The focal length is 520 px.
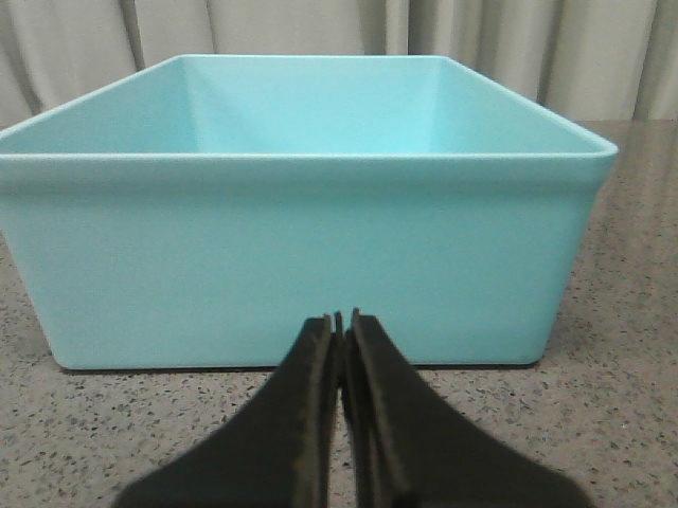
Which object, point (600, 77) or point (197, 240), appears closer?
point (197, 240)

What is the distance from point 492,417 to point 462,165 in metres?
0.103

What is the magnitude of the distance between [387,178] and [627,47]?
24.18 inches

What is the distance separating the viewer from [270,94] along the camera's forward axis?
1.568ft

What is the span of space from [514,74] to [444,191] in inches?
21.42

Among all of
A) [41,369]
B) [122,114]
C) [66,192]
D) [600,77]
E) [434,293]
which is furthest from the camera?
[600,77]

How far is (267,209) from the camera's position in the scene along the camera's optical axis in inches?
7.60

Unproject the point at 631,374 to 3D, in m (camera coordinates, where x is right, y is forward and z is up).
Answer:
(0.131, 0.235, -0.065)

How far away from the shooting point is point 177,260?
0.667 ft

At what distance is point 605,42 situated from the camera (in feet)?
2.138

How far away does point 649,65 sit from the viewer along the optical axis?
682 millimetres

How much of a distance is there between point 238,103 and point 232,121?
18 millimetres

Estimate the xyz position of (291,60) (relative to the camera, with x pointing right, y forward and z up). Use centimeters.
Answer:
(-4.3, 46.6, 15.2)

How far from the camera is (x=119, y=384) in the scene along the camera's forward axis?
226mm

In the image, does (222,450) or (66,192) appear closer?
(222,450)

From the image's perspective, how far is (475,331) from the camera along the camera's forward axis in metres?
0.225

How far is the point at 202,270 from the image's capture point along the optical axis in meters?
0.206

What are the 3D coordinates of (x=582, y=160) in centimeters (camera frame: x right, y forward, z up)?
(8.6, 18.7, 2.5)

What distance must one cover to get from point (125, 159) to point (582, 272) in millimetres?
268

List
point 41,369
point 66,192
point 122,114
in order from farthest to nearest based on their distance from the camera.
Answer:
point 122,114 > point 41,369 > point 66,192

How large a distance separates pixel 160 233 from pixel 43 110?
56.9 centimetres

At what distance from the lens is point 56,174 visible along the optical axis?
7.25 inches
